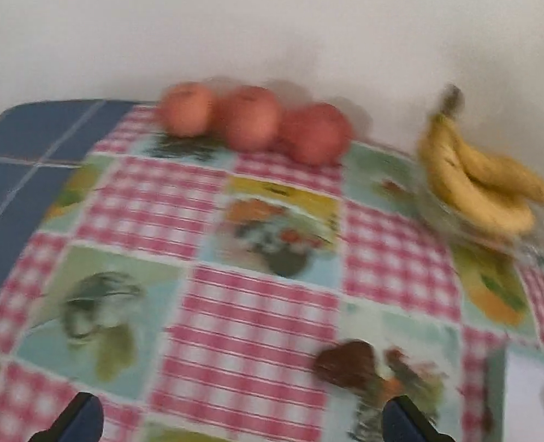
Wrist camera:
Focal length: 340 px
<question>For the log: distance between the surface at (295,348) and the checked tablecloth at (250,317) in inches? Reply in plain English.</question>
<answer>Approximately 1.6 inches.</answer>
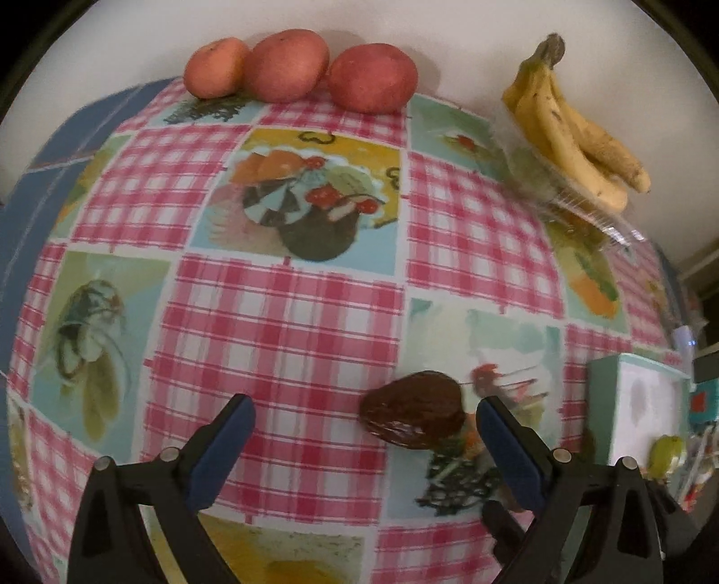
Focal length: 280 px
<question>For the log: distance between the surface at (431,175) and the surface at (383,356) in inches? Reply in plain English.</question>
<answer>Approximately 5.3 inches.</answer>
